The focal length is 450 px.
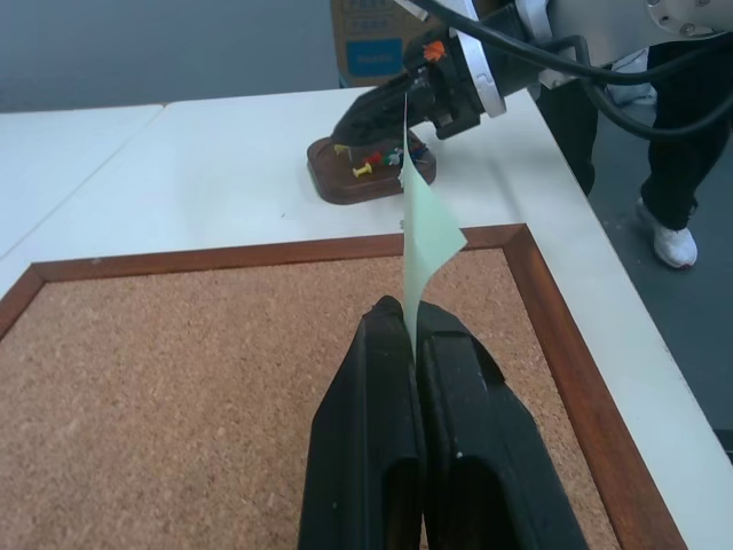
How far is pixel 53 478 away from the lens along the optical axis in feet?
0.542

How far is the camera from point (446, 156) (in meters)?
0.358

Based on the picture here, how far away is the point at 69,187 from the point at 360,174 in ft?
0.843

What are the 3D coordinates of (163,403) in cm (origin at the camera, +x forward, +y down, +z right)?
(18.7, 5.3, -8.4)

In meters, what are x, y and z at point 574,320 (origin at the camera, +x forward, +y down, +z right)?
(0.202, 0.019, 0.093)

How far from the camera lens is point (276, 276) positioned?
0.810 ft

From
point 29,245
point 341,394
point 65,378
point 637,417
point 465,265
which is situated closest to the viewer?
point 341,394

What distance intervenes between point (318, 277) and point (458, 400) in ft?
0.608

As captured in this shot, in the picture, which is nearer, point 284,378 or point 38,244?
point 284,378

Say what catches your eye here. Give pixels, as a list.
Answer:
- green note [426, 229]

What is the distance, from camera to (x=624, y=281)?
23.8 cm

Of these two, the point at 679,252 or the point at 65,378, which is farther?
the point at 679,252

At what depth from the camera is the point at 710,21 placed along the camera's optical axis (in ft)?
0.699

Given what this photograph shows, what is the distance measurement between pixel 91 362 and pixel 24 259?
0.470 feet

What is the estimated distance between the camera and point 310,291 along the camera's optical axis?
0.236 meters

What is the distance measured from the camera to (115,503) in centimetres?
15.6

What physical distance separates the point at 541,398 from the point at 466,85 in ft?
0.567

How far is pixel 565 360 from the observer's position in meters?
0.187
